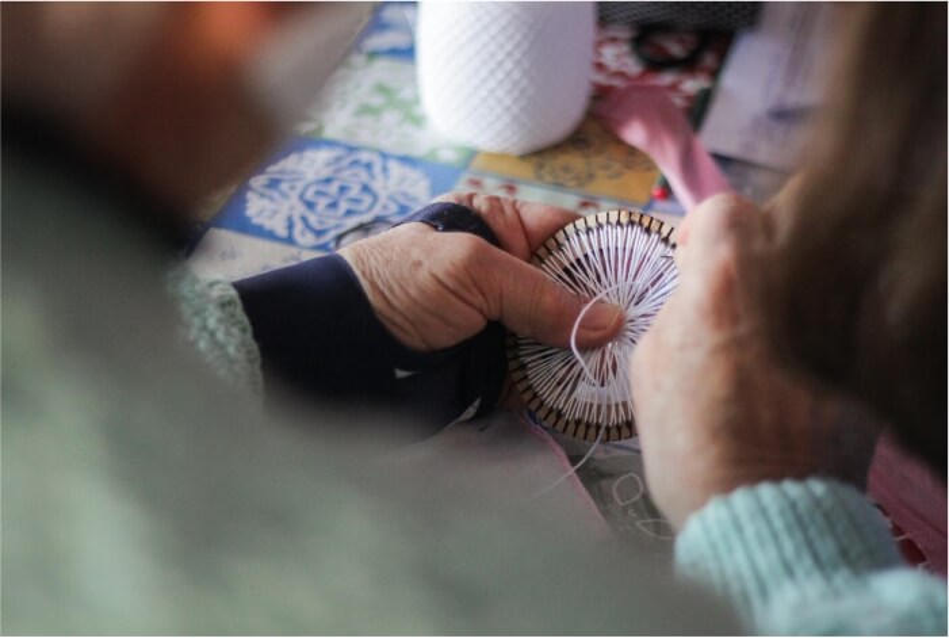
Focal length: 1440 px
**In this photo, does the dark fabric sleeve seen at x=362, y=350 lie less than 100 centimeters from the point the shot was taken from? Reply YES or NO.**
YES

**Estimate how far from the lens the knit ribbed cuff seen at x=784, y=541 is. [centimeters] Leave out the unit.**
47.1

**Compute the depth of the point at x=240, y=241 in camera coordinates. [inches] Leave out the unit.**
31.8

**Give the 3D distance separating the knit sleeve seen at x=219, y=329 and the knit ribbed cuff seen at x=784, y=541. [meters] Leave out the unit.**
0.218

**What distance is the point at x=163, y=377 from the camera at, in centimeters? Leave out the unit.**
38.5

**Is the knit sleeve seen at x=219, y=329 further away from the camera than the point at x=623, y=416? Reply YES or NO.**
NO

